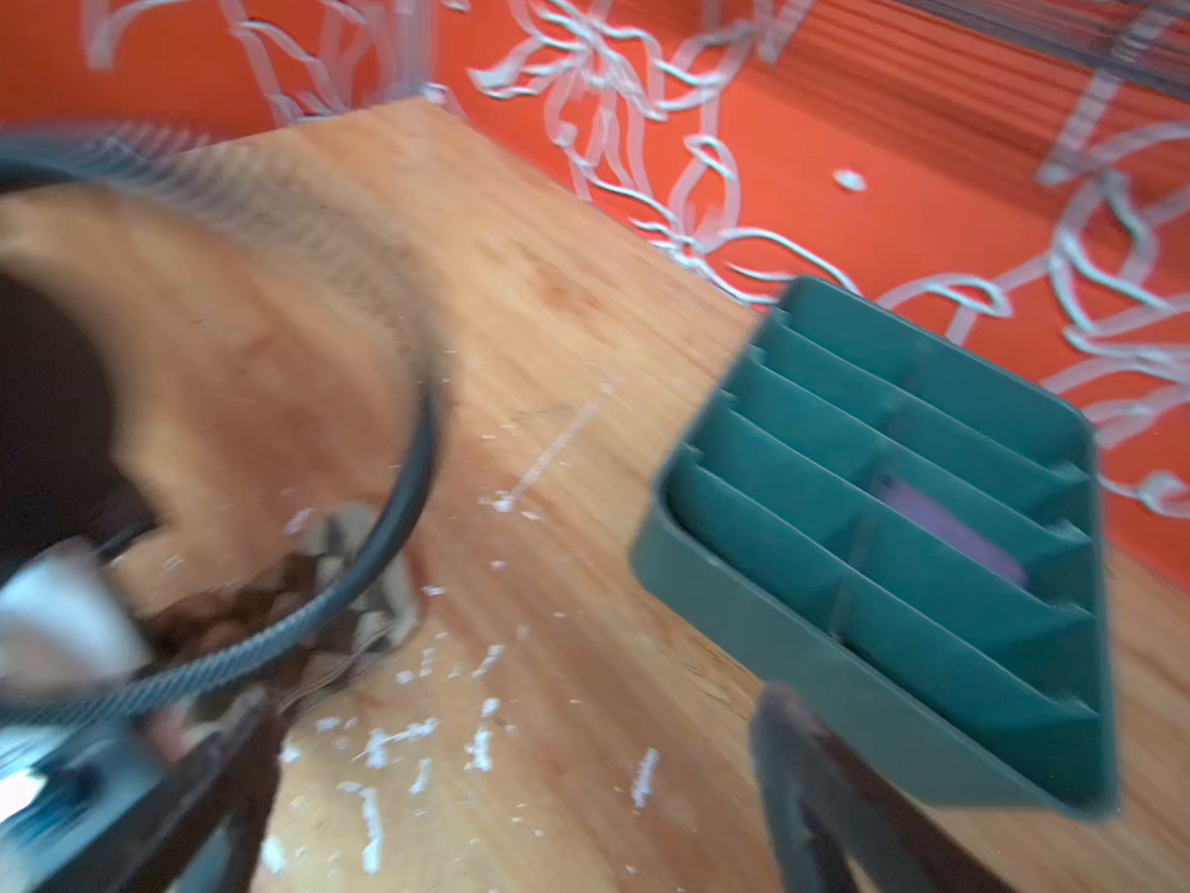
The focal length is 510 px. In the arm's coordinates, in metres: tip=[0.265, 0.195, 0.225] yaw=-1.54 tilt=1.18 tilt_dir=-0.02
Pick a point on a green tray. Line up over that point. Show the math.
Green tray: at (951, 664)
Where the gripper would land: (468, 826)
Gap right in the image: about 0.268 m
Gap up in the image: about 0.065 m
Image right, in the arm's axes = (cos(yaw), sin(yaw)) = (cos(-1.54), sin(-1.54)) = (0.031, -1.000)
Image up, in the arm's axes = (-sin(yaw), cos(yaw)) = (1.000, 0.031)
Move = gap right * image right + gap up * image up = 0.268 * (0.031, -1.000) + 0.065 * (1.000, 0.031) = (0.073, -0.266) m
Target = tip + move = (0.265, 0.195) + (0.073, -0.266) = (0.338, -0.071) m
Length of the move = sqrt(0.073^2 + (-0.266)^2) = 0.276 m
Lined up to begin with (within 0.02 m)? 0.276 >= 0.02, so no
